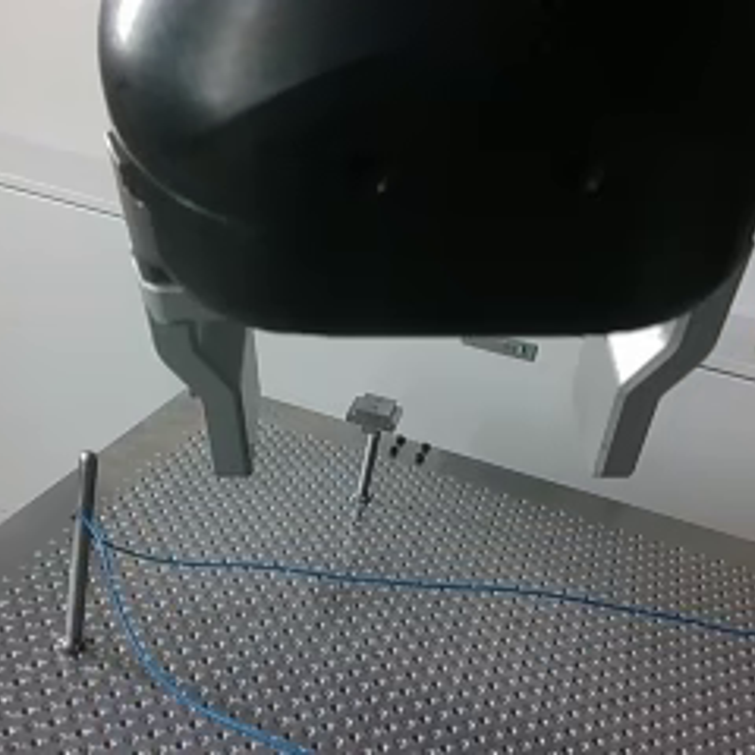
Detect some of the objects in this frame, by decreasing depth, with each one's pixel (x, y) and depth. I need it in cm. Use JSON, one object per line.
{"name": "metal clamp post", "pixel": [372, 413], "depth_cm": 85.6}
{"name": "metal post", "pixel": [73, 640], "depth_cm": 67.5}

